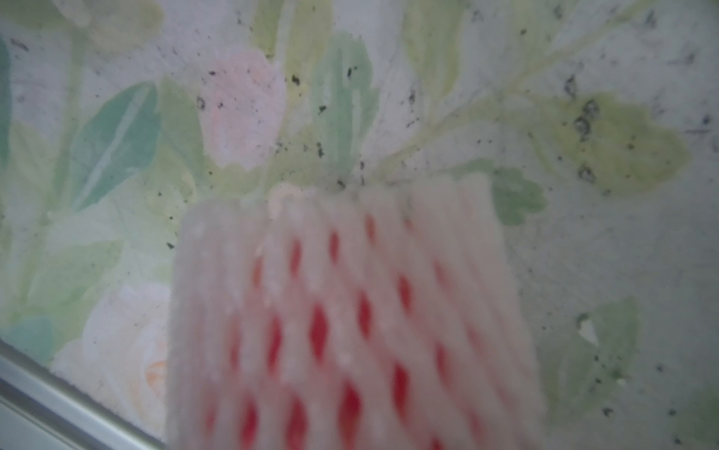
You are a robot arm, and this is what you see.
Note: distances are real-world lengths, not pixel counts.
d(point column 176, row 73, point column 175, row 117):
14 mm
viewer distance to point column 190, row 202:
95 mm
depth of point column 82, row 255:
99 mm
